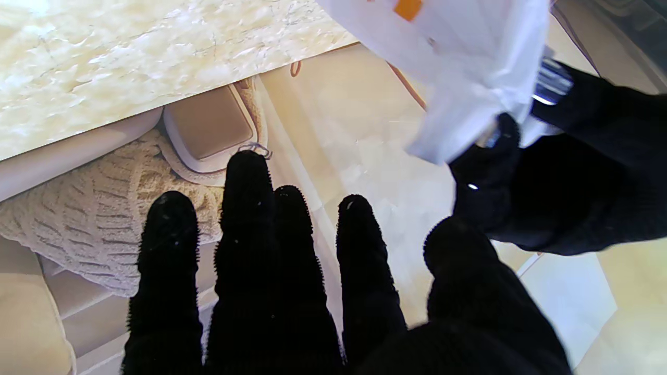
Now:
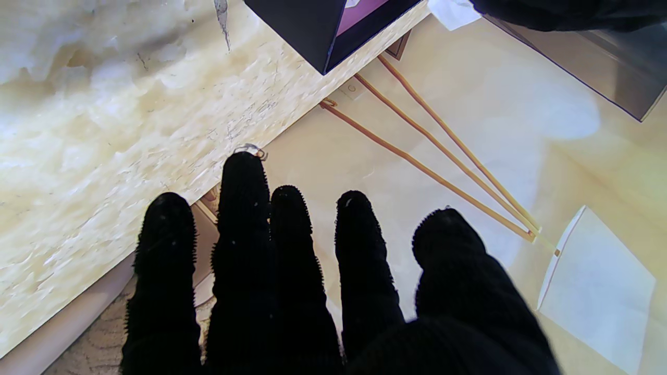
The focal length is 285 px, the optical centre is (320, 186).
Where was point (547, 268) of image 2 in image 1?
[525, 262]
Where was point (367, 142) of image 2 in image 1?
[402, 93]
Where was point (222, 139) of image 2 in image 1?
[279, 19]
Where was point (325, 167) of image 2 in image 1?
[357, 99]
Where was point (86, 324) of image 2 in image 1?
[99, 152]
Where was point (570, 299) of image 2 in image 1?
[535, 294]
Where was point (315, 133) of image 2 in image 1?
[358, 65]
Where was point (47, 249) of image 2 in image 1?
[98, 45]
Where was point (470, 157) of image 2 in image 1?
hidden
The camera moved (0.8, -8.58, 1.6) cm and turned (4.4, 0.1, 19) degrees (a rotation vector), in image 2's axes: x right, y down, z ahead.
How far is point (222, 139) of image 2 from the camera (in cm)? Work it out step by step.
Same point in image 1: (279, 19)
Lens distortion: small
Corrected for the turn = (279, 19) rotated by (-4.4, -0.1, -19) degrees = (233, 68)
Disparity in y = 68 - 139 = -71 px
Pixels from centre = 68 - 186 = -118 px
Depth = (focal length * move down - pixels from centre * move ahead) / disparity = (285 * (-8.58) - (-118) * 1.6) / (-71) = (-2445.3 - (-188.8)) / (-71) = -2256.5 / (-71) = 31.8 cm
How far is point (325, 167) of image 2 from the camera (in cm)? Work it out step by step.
Same point in image 1: (357, 99)
Lens distortion: small
Corrected for the turn = (357, 99) rotated by (-4.4, -0.1, -19) degrees = (330, 115)
Disparity in y = 115 - 167 = -52 px
Pixels from centre = 115 - 186 = -71 px
Depth = (focal length * move down - pixels from centre * move ahead) / disparity = (285 * (-8.58) - (-71) * 1.6) / (-52) = (-2445.3 - (-113.6)) / (-52) = -2331.7 / (-52) = 44.8 cm
